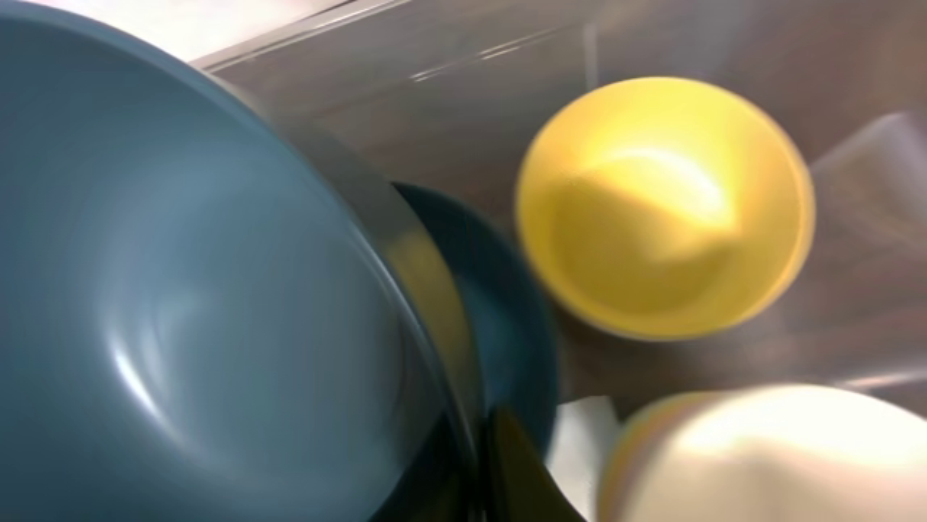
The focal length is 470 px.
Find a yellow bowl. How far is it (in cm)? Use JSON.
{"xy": [664, 200], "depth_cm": 23.5}
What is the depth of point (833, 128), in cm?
27.3
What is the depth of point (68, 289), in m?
0.13
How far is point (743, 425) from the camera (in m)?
0.10
